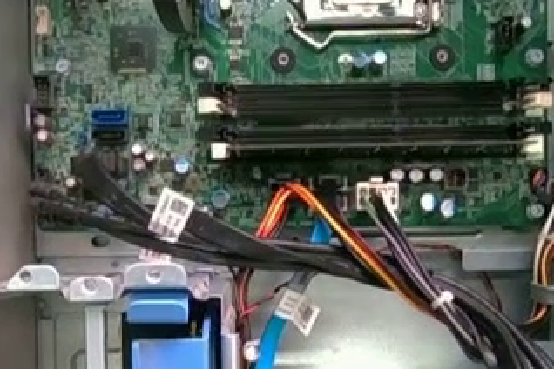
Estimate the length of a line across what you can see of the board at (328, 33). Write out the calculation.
Actual size ≈ 24.2 cm
Edges: (33, 33), (546, 33)
Size in pixels = 546 - 33 = 513 px
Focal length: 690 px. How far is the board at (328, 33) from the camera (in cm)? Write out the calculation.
Distance = focal length · actual size / size in pixels = 690 · 24.2 / 513 = 32.5 cm
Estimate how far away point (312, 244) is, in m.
0.28
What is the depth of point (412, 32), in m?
0.32
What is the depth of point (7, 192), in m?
0.30
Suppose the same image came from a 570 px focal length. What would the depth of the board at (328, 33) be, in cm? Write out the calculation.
Distance = focal length · actual size / size in pixels = 570 · 24.2 / 513 = 26.9 cm
